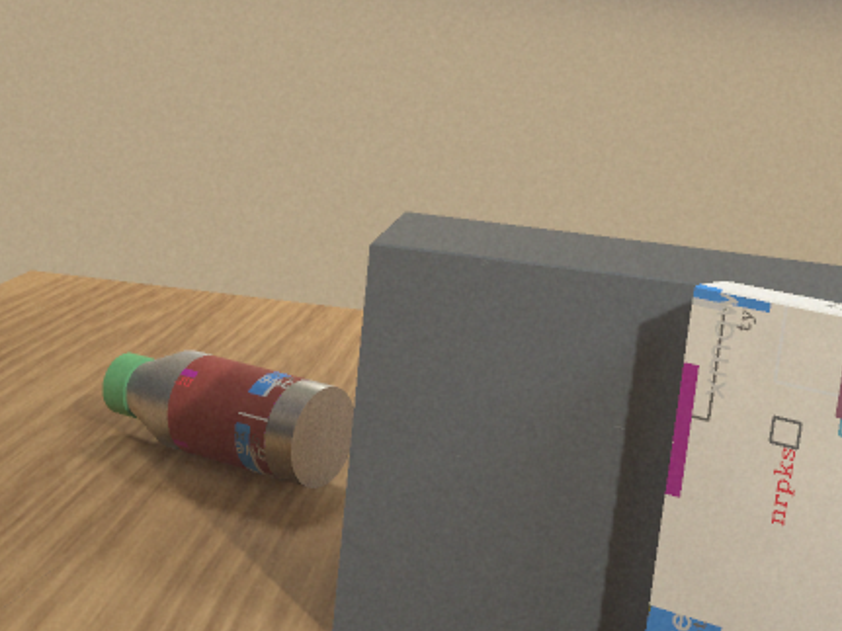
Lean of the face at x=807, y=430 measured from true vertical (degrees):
0
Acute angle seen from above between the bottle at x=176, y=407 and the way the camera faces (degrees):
57
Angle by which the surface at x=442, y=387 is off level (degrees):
90
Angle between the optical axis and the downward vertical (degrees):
80
